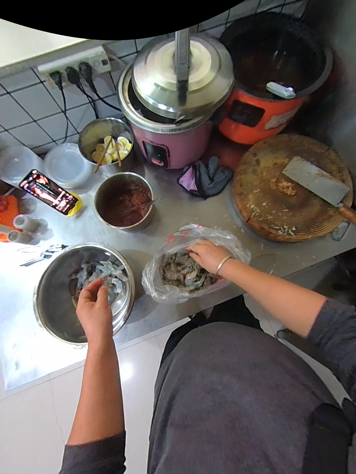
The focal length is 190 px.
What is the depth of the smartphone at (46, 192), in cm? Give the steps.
Edge pixels: (25, 176), (79, 210)
Actual size parallel to the image plane ≈ 22.2 cm
Size in the image = √((79 − 25)² + (210 − 176)²) = 64 px
Distance = focal length × actual size / size in the image = 190 × 22.2 / 64 = 65.9 cm
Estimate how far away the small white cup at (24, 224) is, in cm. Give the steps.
Edge pixels: (13, 219), (37, 227)
Actual size parallel to the image plane ≈ 9.4 cm
Size in the image = √((37 − 13)² + (227 − 219)²) = 25 px
Distance = focal length × actual size / size in the image = 190 × 9.4 / 25 = 71.4 cm
